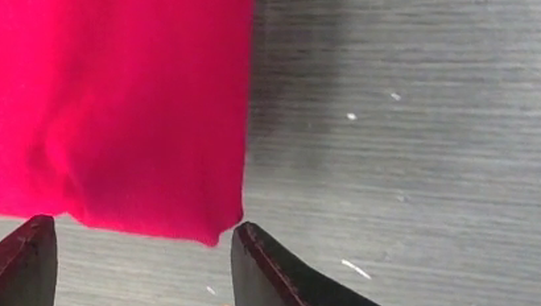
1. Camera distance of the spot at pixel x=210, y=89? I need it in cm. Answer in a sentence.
The camera sees the spot at pixel x=210, y=89 at a depth of 14.5 cm.
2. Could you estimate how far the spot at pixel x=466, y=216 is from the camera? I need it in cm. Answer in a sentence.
The camera is separated from the spot at pixel x=466, y=216 by 16.7 cm.
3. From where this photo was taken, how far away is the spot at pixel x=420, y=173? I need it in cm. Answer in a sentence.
From the viewpoint of this photo, the spot at pixel x=420, y=173 is 16.2 cm away.
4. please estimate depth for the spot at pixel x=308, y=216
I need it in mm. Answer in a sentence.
The camera is separated from the spot at pixel x=308, y=216 by 174 mm.
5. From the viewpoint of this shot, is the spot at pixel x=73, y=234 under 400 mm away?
yes
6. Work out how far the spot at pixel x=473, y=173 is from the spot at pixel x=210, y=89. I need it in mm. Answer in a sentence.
Taking depth into account, the spot at pixel x=473, y=173 and the spot at pixel x=210, y=89 are 71 mm apart.
